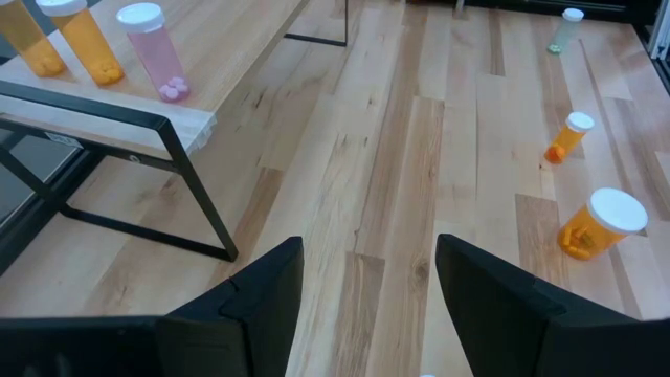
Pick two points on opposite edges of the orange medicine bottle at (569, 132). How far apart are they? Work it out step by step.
Physical span ≈ 6.4 cm
Edges: (548, 159), (586, 114)
Span in the image = sqrt((586 - 548)^2 + (159 - 114)^2) = 59 px
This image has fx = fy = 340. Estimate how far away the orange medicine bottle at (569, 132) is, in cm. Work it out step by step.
Distance = focal length * physical span / span in the image = 340 * 6.4 / 59 = 36.9 cm
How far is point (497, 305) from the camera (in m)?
0.072
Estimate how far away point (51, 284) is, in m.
0.320
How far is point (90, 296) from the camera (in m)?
0.313
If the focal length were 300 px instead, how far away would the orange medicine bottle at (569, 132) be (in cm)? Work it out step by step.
Distance = focal length * physical span / span in the image = 300 * 6.4 / 59 = 32.5 cm
